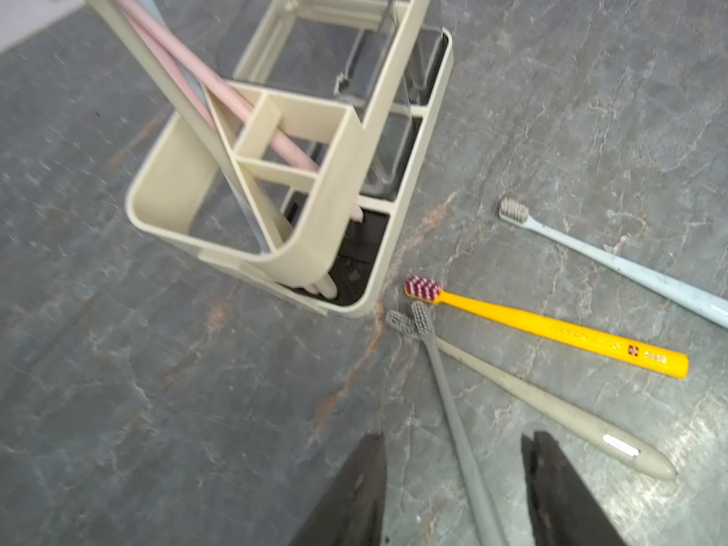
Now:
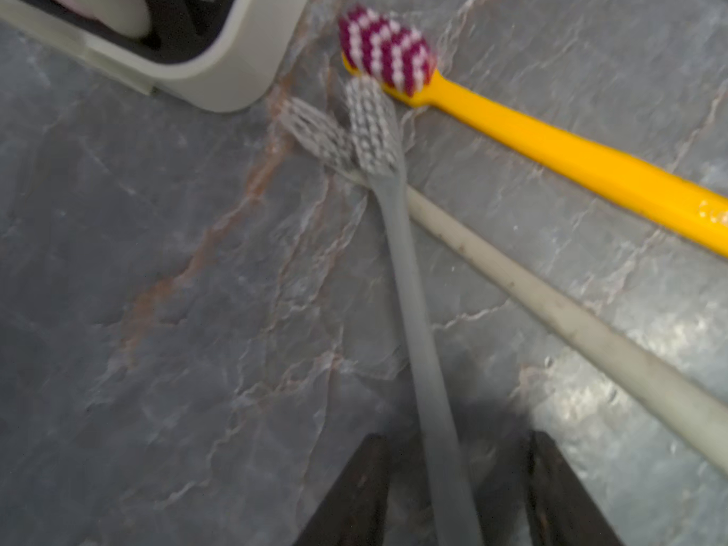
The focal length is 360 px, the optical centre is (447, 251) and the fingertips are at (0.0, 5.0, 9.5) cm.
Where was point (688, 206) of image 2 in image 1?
[549, 326]
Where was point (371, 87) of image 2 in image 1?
[418, 301]
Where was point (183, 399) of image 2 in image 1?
[343, 451]
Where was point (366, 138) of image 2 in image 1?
[420, 322]
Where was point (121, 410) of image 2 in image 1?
[315, 461]
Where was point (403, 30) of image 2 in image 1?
[428, 280]
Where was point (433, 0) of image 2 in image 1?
[436, 261]
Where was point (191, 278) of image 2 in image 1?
[345, 392]
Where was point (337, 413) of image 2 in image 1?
[415, 446]
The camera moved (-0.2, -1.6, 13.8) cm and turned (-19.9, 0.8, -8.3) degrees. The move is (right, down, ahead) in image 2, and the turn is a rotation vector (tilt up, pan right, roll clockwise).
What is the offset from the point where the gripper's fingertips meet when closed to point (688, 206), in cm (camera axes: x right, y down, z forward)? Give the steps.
Match in image 1: (549, 326)
Lens distortion: small
With the camera's turn undone = (549, 326) rotated by (19.9, -0.8, 8.3) degrees = (539, 213)
Parallax in x = 539 - 688 = -149 px
Pixels from centre = 539 - 447 = 92 px
Depth = (focal length * move right - pixels from centre * move ahead) / parallax = (360 * (-0.2) - 92 * 13.8) / (-149) = (-72 - 1269.6) / (-149) = -1341.6 / (-149) = 9.0 cm
Right of the camera = (x - centre x) * depth / focal length = (688 - 447) * 9.0 / 360 = 6.0 cm
Down from the camera = (y - centre y) * depth / focal length = (206 - 251) * 9.0 / 360 = -1.1 cm
Offset = (right, down, depth) - fingertips = (6.0, -1.1, 9.0) - (0.0, 5.0, 9.5) = (6.0, -6.1, -0.5) cm
Between the fingers? no
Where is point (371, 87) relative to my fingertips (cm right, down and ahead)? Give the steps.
Match in image 1: (418, 301)
Lens distortion: small, but non-square pixels can throw off triangulation
Depth by eye ≈ 8.8 cm
Right of the camera ≈ -1.9 cm
Down from the camera ≈ -3.8 cm
Offset = (right, down, depth) - fingertips = (-1.9, -3.8, 8.8) - (0.0, 5.0, 9.5) = (-1.9, -8.8, -0.7) cm
Between the fingers? no
